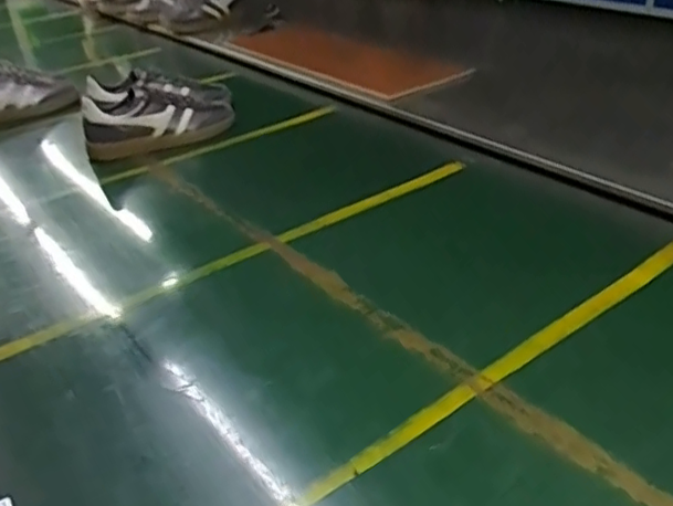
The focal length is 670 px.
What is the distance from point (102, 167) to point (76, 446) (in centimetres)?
66.4

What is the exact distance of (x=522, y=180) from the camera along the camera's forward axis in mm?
1003

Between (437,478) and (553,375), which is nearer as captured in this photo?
(437,478)

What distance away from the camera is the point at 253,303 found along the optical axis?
764mm

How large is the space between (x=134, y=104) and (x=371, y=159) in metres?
0.49

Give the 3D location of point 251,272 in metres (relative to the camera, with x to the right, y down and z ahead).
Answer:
(-0.103, 0.024, 0.817)

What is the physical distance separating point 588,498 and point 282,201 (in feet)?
3.12

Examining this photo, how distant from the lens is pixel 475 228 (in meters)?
1.02

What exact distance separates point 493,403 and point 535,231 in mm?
528

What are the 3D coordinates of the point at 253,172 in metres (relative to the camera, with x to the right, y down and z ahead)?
(-0.153, -0.148, 1.250)

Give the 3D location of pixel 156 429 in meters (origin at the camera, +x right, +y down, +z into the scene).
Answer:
(-0.157, 0.154, 0.590)

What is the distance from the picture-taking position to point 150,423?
595 millimetres

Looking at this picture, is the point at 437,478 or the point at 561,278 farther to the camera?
the point at 561,278

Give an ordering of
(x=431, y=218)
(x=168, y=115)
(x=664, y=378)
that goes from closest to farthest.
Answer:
(x=664, y=378) < (x=431, y=218) < (x=168, y=115)

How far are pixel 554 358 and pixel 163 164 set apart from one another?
675 millimetres

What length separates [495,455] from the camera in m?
0.53

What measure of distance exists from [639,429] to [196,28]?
1490 millimetres

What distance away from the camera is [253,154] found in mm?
1220

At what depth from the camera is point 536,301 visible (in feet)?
3.54

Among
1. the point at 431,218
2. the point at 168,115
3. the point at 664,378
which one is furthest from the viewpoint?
the point at 168,115

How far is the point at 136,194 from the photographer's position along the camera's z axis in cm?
107.2

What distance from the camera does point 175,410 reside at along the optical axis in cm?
60.5

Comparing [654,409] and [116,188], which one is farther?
[116,188]
